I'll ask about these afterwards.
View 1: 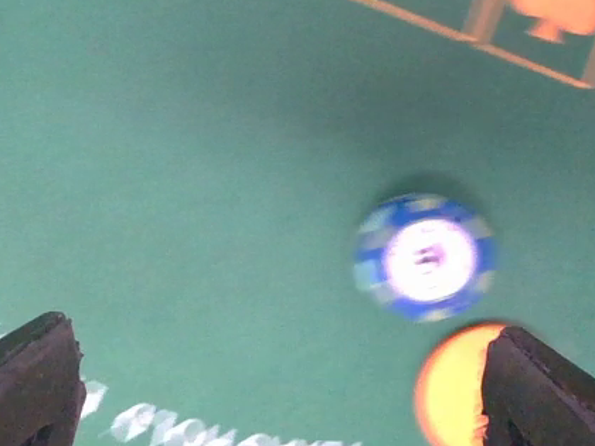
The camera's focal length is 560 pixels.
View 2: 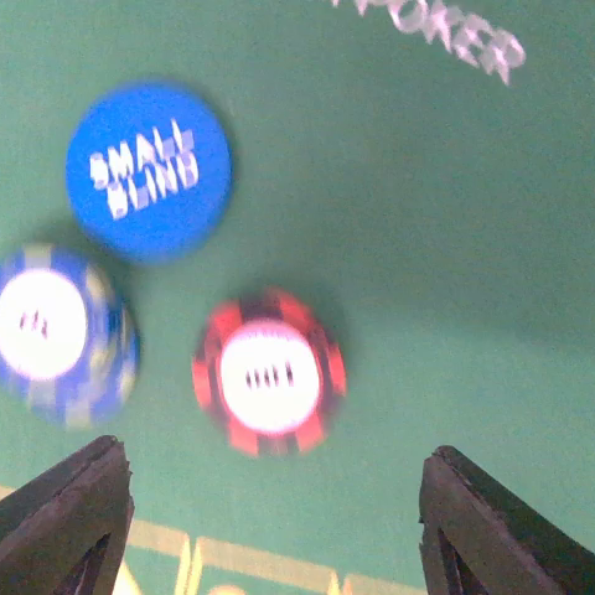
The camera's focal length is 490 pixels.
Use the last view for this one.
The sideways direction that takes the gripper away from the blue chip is right.
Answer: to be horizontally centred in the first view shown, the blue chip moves left.
